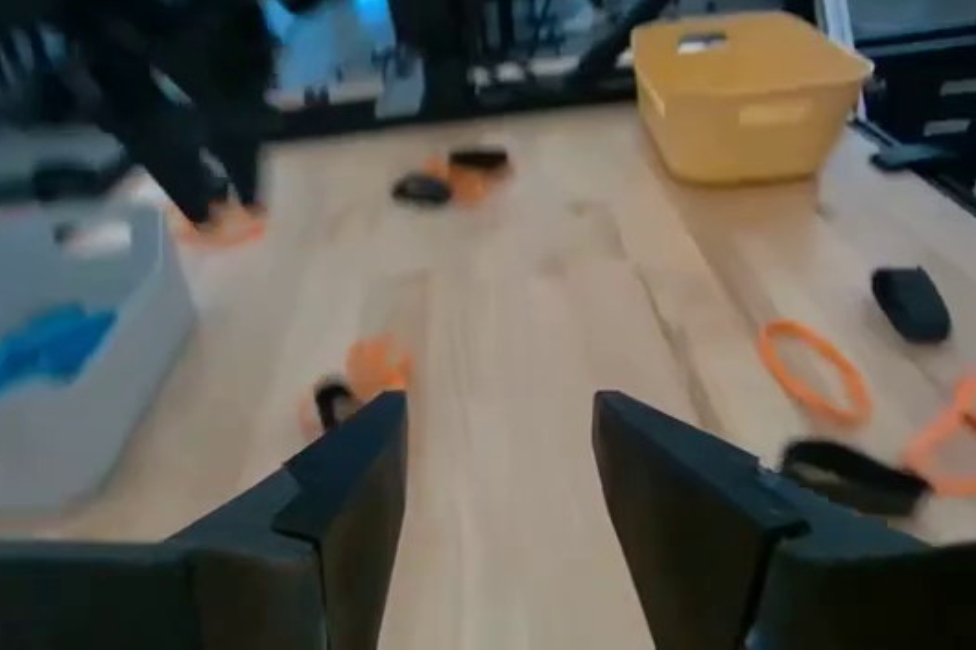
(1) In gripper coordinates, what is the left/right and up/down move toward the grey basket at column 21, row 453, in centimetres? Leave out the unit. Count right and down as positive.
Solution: -20.8, 9.4
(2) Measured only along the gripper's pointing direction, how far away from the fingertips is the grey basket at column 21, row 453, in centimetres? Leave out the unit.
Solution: 13.9
